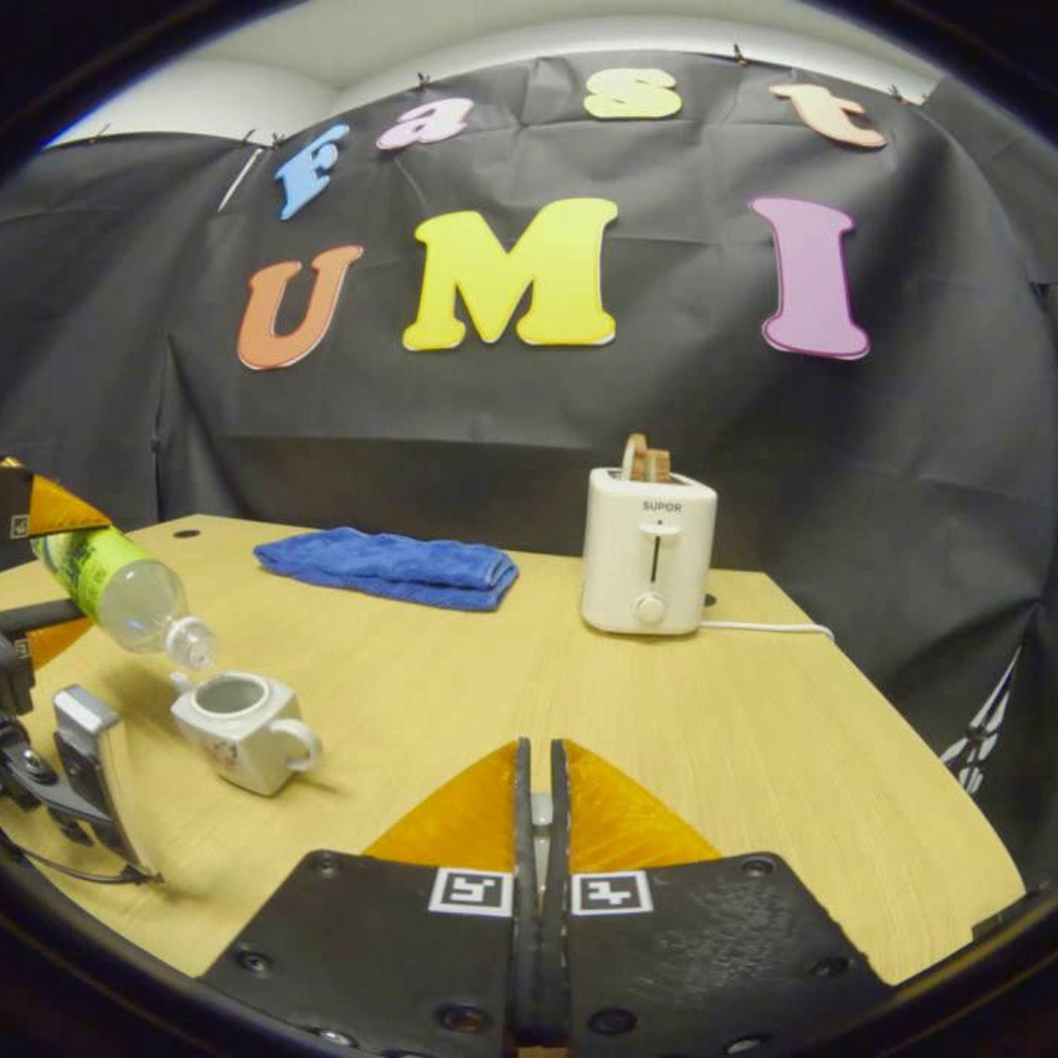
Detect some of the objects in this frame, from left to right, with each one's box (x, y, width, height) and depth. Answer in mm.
white mug: [170, 672, 152, 124], 182 mm
orange letter U: [237, 245, 126, 125], 752 mm
blue towel: [254, 528, 263, 83], 545 mm
yellow letter M: [404, 198, 213, 153], 591 mm
white toaster: [580, 467, 137, 168], 432 mm

